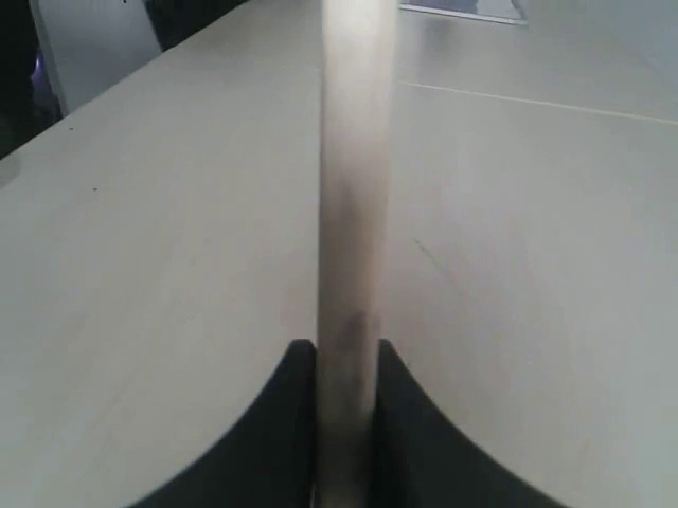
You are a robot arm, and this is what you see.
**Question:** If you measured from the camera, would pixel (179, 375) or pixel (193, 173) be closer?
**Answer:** Pixel (179, 375)

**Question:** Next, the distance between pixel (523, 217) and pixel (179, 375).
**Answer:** 29.5 centimetres

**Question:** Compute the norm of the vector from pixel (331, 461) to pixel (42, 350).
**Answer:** 24.1 centimetres

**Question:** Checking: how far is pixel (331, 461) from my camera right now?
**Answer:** 9.0 centimetres

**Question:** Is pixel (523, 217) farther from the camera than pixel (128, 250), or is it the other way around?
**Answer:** Pixel (523, 217)

